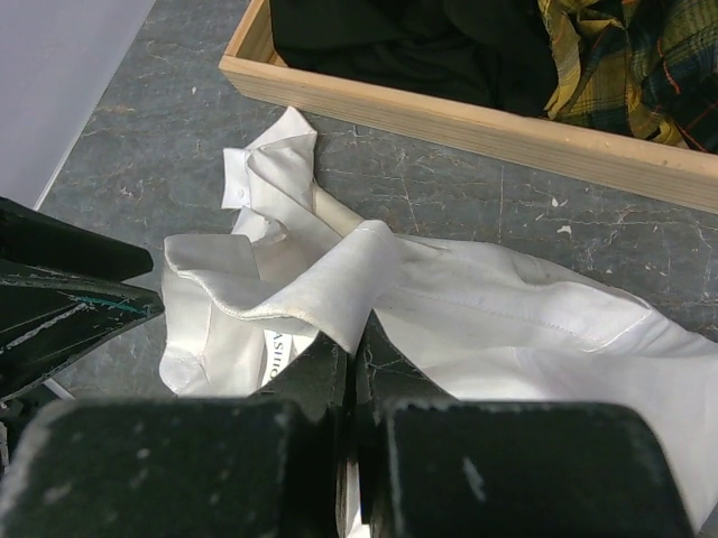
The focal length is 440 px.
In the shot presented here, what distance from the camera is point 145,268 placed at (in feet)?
0.856

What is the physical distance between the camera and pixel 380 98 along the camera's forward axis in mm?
380

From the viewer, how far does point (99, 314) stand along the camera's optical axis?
20.8 cm

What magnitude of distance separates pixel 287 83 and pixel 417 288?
244mm

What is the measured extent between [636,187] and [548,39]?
0.496 ft

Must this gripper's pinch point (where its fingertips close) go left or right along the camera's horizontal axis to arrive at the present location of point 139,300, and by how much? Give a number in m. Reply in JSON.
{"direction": "left", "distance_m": 0.107}

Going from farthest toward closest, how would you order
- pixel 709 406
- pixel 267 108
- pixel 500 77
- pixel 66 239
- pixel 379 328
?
1. pixel 267 108
2. pixel 500 77
3. pixel 709 406
4. pixel 66 239
5. pixel 379 328

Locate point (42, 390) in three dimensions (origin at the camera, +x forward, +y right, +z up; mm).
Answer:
(484, -354, -135)

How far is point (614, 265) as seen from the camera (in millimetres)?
337

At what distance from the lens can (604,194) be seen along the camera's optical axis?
0.352 meters

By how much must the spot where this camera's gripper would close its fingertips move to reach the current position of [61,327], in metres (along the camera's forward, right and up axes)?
(0.050, -0.135, -0.010)

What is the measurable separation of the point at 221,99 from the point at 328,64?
163mm

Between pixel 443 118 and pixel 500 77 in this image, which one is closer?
pixel 500 77

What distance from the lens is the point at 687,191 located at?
0.310 m

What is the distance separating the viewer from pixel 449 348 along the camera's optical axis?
306mm

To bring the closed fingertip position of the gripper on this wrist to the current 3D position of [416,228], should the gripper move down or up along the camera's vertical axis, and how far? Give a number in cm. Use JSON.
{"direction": "up", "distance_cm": 5.5}

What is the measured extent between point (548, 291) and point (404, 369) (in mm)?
257

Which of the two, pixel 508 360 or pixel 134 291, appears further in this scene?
pixel 508 360

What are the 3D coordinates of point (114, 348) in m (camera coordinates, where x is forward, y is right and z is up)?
(0.471, -0.264, -0.084)

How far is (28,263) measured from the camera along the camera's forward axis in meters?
0.228

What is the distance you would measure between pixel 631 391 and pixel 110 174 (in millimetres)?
588

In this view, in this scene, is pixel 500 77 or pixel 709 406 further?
pixel 500 77

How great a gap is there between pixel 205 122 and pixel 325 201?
0.206 m

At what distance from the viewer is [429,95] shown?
370 mm

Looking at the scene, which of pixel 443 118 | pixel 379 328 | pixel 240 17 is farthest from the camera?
pixel 240 17

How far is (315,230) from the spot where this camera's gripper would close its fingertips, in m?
0.259

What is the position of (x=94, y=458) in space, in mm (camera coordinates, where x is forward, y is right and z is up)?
(32, -19, -14)
